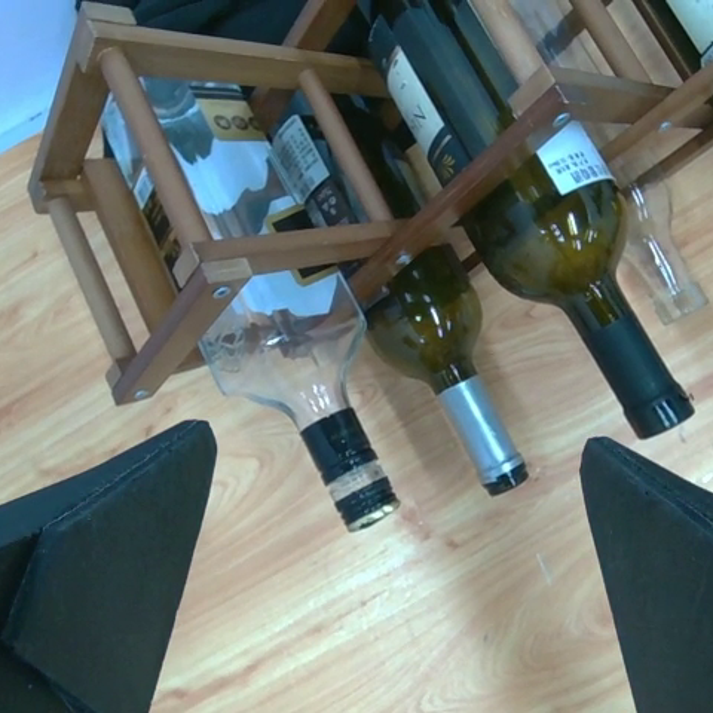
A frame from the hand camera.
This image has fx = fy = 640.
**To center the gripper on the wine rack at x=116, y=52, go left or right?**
Left for the wine rack at x=116, y=52.

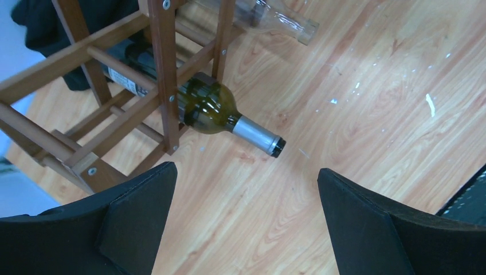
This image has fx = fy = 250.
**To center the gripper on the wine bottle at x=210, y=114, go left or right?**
Left for the wine bottle at x=210, y=114.

